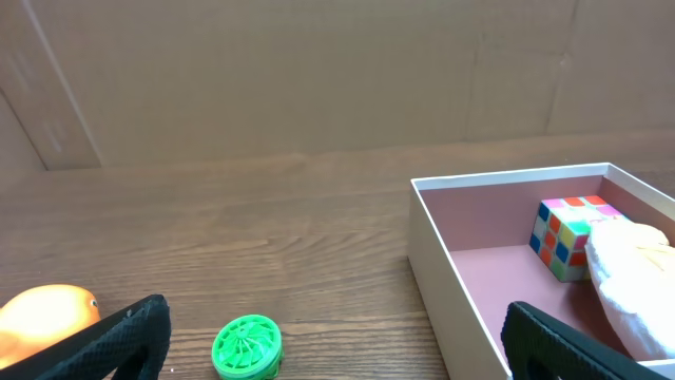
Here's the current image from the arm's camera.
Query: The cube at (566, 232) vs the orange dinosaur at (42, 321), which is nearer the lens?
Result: The orange dinosaur
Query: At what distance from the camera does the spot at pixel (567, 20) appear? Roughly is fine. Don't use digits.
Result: Twenty inches
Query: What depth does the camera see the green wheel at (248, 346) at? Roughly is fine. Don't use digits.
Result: Ten inches
